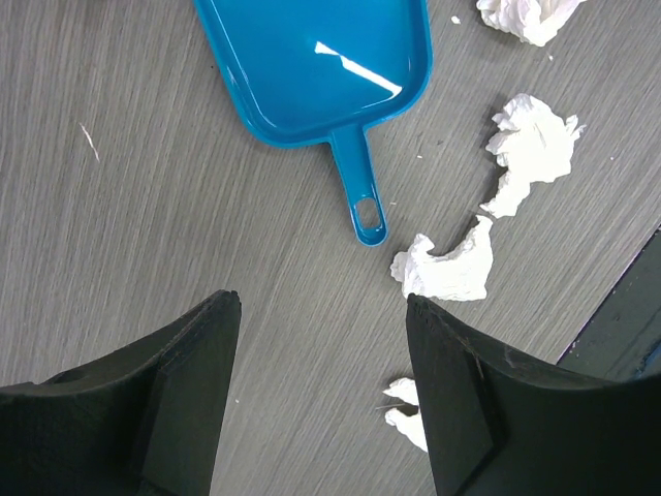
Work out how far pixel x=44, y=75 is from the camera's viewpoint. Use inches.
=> roughly 9.8 in
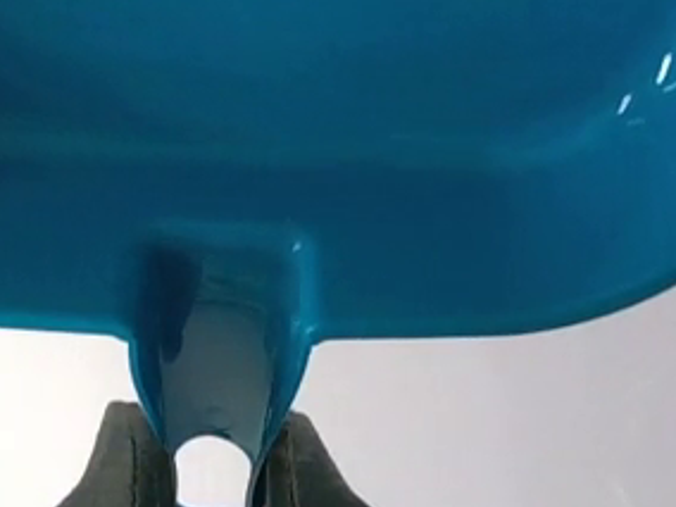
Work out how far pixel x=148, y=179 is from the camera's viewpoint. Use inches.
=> roughly 4.5 in
